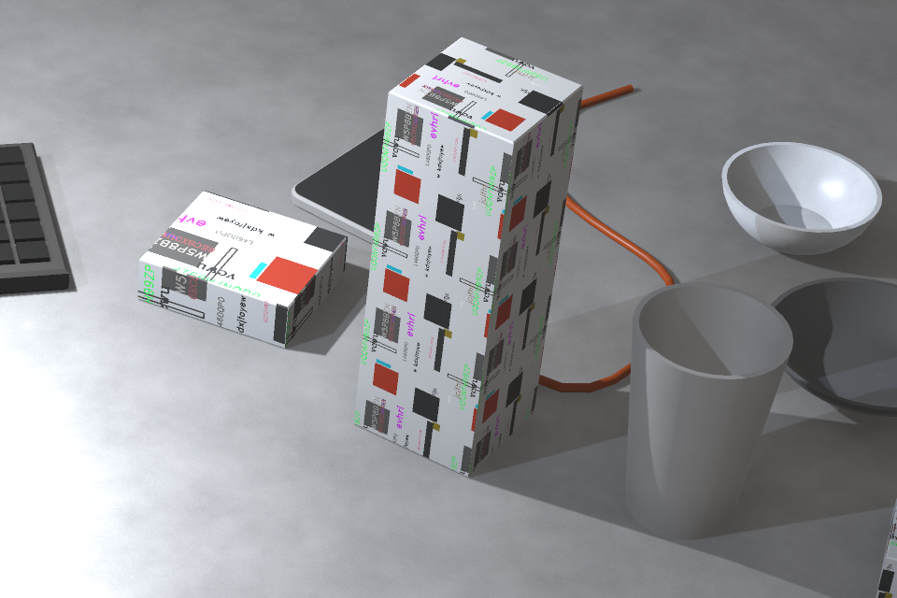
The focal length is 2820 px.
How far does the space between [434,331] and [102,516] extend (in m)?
0.19

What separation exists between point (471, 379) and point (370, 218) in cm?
22.6

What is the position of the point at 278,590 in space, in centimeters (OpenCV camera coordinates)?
(-8.2, 14.1, 136.3)

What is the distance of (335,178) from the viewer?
1644 millimetres

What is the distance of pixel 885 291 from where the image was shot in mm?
1585

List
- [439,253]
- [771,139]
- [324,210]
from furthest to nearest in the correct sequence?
[771,139], [324,210], [439,253]

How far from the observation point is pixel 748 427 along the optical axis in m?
1.38

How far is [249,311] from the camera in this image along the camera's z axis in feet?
4.97

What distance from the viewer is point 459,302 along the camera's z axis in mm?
1393

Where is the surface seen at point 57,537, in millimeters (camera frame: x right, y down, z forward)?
(-191, 117, 1378)

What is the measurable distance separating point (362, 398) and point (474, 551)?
0.365ft

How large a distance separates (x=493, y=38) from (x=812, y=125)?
0.695 feet

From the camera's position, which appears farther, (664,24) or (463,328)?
(664,24)

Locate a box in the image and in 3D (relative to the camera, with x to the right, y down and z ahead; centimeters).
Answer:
(242, 268), at (-11.2, -1.6, 152.8)

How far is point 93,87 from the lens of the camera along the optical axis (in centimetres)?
171.2

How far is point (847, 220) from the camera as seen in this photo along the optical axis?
166.0 cm

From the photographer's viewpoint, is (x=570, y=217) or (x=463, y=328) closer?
(x=463, y=328)

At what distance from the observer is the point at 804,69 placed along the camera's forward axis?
1817mm
